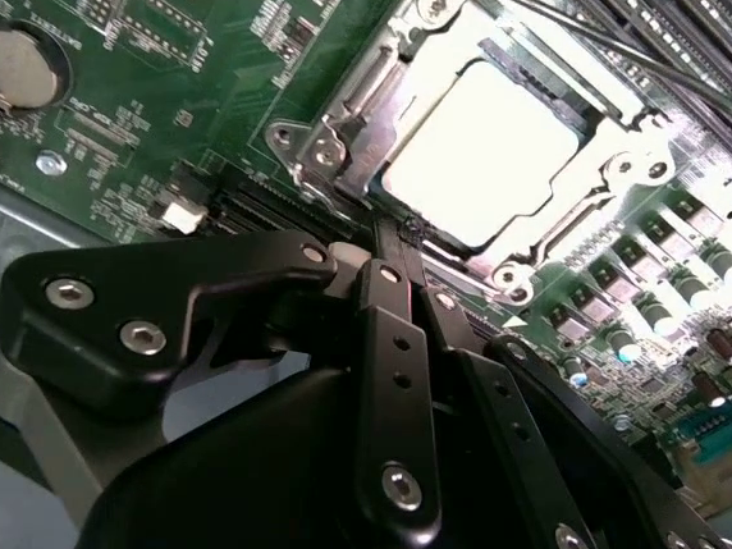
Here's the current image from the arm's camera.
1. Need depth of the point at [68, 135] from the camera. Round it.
14 centimeters
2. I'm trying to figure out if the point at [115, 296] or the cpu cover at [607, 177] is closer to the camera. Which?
the point at [115, 296]
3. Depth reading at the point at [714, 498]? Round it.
20 centimeters
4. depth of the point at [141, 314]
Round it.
7 centimeters
